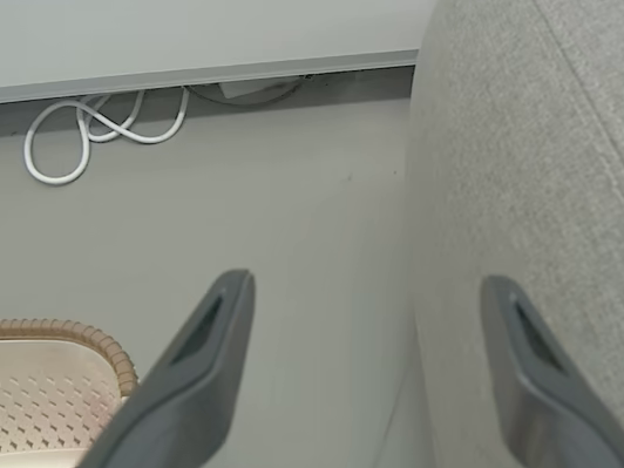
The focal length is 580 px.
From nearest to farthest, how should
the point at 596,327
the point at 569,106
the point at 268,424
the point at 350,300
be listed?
the point at 596,327, the point at 569,106, the point at 268,424, the point at 350,300

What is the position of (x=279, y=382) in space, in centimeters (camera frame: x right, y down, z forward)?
(-2.8, 12.8, 49.4)

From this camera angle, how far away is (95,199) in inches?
26.36

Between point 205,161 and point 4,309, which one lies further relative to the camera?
point 205,161

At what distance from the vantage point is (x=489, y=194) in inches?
8.06

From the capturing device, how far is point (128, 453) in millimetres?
71

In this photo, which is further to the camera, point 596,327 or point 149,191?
point 149,191

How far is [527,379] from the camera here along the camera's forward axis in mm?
76

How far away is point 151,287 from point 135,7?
0.967ft

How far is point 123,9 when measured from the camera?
63.0 centimetres

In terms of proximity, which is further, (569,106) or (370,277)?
(370,277)

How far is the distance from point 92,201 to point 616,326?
0.625m

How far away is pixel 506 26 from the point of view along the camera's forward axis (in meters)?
0.230

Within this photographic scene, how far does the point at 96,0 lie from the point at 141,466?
2.109ft

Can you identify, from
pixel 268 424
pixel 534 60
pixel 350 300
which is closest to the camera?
pixel 534 60

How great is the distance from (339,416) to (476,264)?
29.8cm

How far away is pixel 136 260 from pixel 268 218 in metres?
0.140

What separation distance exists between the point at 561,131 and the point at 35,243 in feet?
1.931

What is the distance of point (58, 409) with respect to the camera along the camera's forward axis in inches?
16.38

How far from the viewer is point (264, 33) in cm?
65.2

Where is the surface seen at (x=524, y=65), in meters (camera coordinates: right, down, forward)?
(0.078, -0.063, 0.208)

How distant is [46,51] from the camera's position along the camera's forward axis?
66.0 cm

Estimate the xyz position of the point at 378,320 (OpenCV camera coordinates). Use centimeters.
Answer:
(6.0, 8.0, 52.4)
